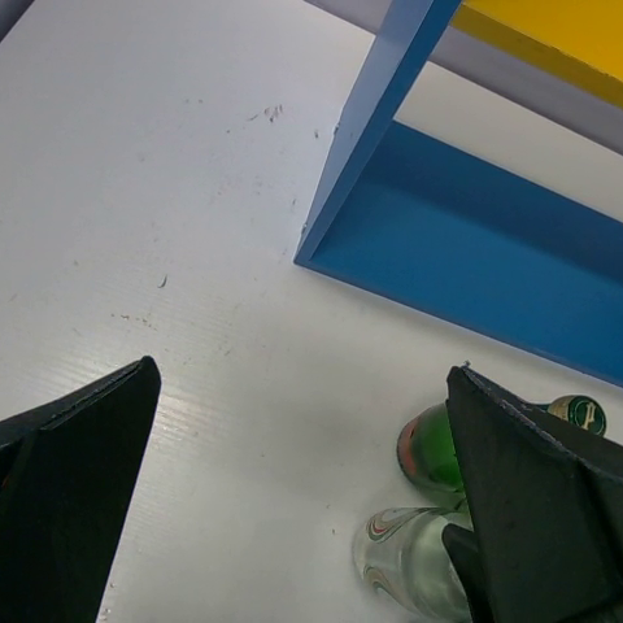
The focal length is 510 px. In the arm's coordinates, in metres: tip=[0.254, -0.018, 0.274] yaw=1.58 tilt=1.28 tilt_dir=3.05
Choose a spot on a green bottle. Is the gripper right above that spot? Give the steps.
Green bottle: pixel (428, 464)
Where the gripper would land: (208, 463)
Gap right in the picture: about 0.154 m
Gap up in the picture: about 0.001 m
Picture right, in the arm's axes = (cos(yaw), sin(yaw)) = (cos(1.58), sin(1.58)) = (-0.009, 1.000)
Picture up, in the arm's axes = (-sin(yaw), cos(yaw)) = (-1.000, -0.009)
Move = gap right * picture right + gap up * picture up = 0.154 * (-0.009, 1.000) + 0.001 * (-1.000, -0.009) = (-0.002, 0.154) m
Goal = tip + move = (0.254, -0.018) + (-0.002, 0.154) = (0.252, 0.136) m
Length of the move = sqrt((-0.002)^2 + 0.154^2) = 0.154 m
Lined up (within 0.02 m)? 0.154 >= 0.02, so no
